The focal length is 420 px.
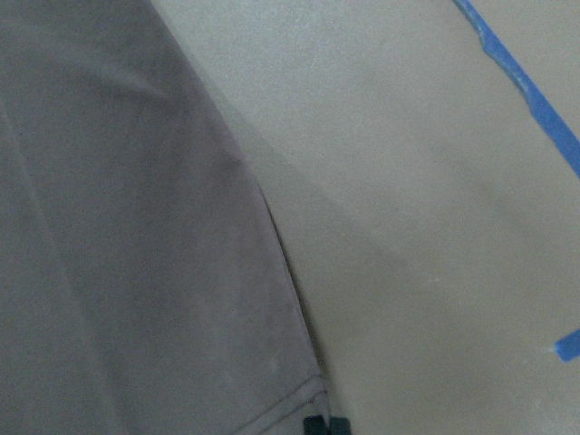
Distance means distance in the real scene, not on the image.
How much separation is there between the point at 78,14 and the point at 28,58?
0.043 meters

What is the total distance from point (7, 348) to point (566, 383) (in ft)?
0.972

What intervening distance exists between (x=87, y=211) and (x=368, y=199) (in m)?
0.161

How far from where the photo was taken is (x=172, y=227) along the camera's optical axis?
0.767 ft

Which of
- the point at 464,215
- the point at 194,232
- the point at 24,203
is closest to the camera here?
the point at 464,215

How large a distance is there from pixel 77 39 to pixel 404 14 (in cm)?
19.8

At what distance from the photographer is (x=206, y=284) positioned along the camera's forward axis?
22.6cm

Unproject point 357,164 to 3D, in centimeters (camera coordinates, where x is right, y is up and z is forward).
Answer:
(3.5, 2.7, 22.0)

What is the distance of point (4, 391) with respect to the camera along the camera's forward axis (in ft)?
0.789

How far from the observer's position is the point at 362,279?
212 mm

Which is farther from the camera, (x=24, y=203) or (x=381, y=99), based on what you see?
(x=24, y=203)

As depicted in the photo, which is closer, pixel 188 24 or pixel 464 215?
pixel 464 215

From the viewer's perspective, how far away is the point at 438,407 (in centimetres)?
19.9

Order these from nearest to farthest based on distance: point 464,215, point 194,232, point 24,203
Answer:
point 464,215
point 194,232
point 24,203

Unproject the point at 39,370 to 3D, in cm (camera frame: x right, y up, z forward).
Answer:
(-14.4, -8.8, 23.8)

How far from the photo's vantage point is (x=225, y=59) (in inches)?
9.50

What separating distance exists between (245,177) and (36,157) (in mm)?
133

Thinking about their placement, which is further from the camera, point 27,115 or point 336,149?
point 27,115

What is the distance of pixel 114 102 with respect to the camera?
251mm

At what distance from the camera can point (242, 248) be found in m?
0.225

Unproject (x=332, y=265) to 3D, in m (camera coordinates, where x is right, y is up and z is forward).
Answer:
(0.021, -0.026, 0.216)

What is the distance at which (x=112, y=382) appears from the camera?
9.03 inches

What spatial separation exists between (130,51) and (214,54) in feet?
0.178
